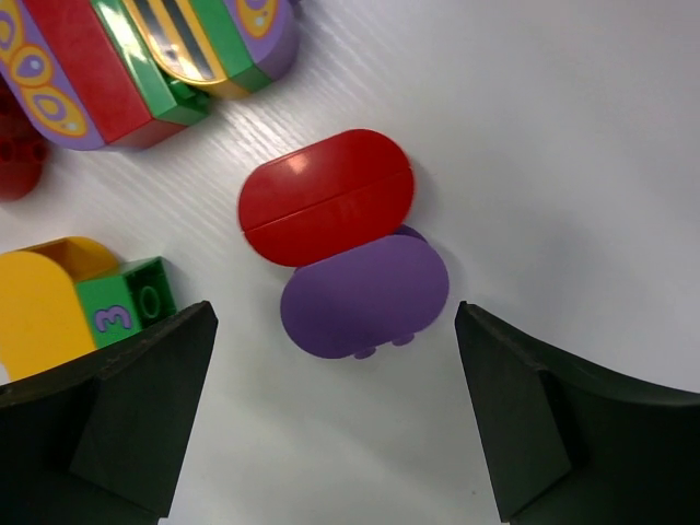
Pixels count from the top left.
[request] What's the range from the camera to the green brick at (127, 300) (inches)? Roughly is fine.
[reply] 6 in
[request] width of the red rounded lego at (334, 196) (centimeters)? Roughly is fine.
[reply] 4 cm
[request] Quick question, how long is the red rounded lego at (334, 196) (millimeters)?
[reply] 62 mm
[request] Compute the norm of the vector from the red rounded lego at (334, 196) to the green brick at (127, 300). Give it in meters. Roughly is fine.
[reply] 0.09 m
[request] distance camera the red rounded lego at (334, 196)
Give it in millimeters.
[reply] 149 mm
